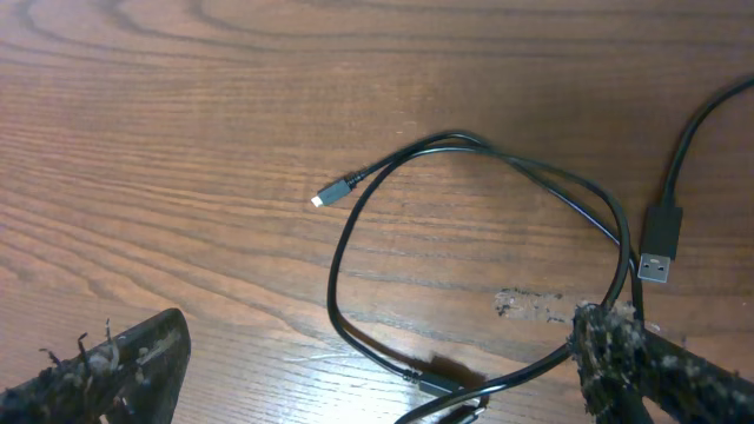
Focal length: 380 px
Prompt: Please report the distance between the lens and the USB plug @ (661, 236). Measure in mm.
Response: Depth: 193 millimetres.

